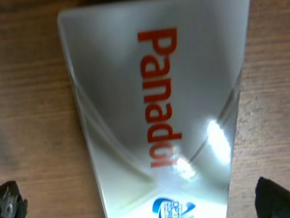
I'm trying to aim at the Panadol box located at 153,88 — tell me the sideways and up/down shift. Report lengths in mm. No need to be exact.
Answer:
7 right, 47 up
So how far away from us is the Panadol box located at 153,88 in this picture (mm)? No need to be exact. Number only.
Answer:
71
